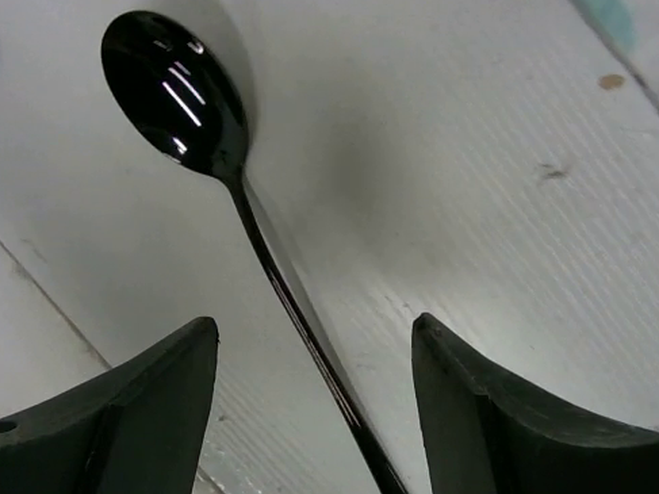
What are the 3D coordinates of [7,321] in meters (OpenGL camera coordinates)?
(-0.140, -0.032, -0.230)

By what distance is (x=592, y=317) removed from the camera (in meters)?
0.158

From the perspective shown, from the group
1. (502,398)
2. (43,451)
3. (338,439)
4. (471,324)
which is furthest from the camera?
(338,439)

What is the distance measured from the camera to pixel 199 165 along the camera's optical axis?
0.169 metres

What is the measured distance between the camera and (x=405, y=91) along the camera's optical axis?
0.154m

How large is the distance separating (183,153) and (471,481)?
0.125 metres

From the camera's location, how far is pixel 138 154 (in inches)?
7.34

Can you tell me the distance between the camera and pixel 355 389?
0.192 metres

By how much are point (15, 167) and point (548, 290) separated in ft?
0.646

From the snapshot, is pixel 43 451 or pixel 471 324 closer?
pixel 43 451

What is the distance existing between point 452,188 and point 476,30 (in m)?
0.044

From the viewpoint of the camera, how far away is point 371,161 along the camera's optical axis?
0.536ft

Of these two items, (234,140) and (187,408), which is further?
(234,140)

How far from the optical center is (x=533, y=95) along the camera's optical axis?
144 mm

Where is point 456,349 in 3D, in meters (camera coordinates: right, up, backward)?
(0.027, -0.022, -0.112)

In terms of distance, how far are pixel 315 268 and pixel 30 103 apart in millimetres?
120

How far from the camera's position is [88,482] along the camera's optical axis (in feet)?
0.235

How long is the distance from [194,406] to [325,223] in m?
0.075

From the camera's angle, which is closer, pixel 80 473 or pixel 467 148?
pixel 80 473

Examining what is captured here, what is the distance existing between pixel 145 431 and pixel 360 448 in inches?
4.77

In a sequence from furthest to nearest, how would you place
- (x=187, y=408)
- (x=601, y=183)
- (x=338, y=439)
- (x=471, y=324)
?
1. (x=338, y=439)
2. (x=471, y=324)
3. (x=601, y=183)
4. (x=187, y=408)

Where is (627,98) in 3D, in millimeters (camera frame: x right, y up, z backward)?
(77, 38, -137)

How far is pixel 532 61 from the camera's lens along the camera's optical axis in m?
0.141
